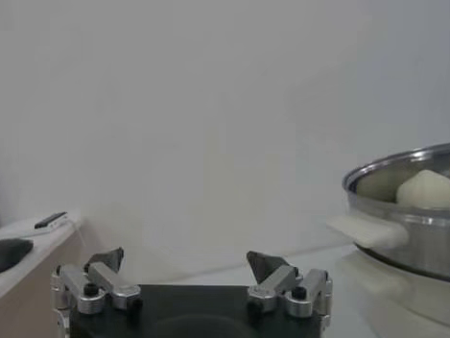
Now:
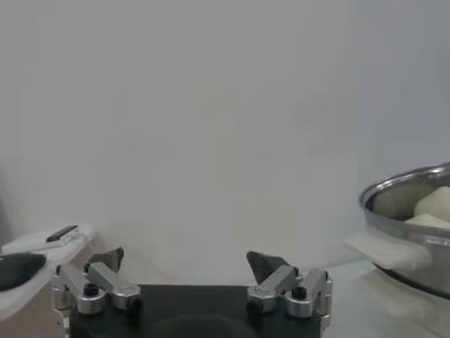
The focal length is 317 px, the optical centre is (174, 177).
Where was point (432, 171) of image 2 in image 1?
[413, 155]
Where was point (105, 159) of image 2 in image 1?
[93, 146]
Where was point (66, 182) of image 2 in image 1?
[54, 169]
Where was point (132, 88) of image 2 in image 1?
[120, 74]
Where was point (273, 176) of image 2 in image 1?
[261, 162]
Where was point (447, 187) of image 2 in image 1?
[428, 170]
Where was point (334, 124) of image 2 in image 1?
[321, 110]
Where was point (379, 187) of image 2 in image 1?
[363, 171]
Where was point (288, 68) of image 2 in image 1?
[276, 54]
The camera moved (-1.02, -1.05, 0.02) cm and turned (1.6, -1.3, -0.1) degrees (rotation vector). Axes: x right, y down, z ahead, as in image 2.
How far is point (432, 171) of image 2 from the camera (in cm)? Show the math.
Match in image 1: (413, 155)
Lens distortion: small
Corrected for the turn = (413, 155) rotated by (-1.6, 1.3, 0.1) degrees = (424, 164)
Shift in x = 424 − 432 = -8 px, too small to triangulate
Estimated depth ≈ 46.9 cm
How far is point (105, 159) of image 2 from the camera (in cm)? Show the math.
Match in image 1: (93, 146)
Lens distortion: small
Corrected for the turn = (93, 146) rotated by (-1.6, 1.3, 0.1) degrees = (101, 155)
Shift in x = 101 − 105 = -4 px, too small to triangulate
Estimated depth ≈ 73.7 cm
